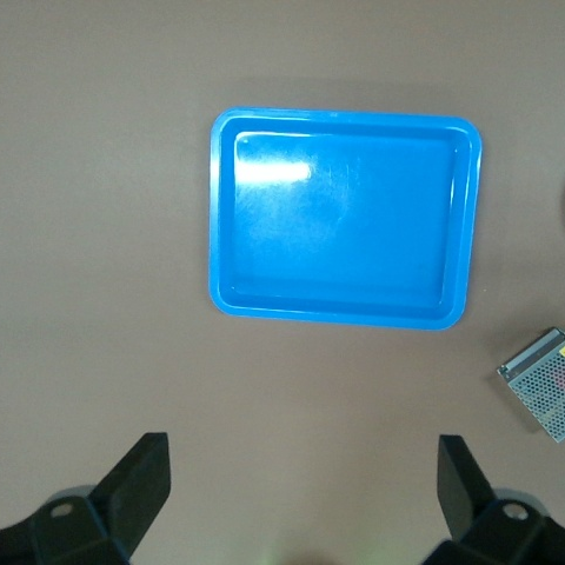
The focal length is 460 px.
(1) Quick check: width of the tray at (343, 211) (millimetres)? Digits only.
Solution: 332
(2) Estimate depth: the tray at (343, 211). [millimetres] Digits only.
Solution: 601
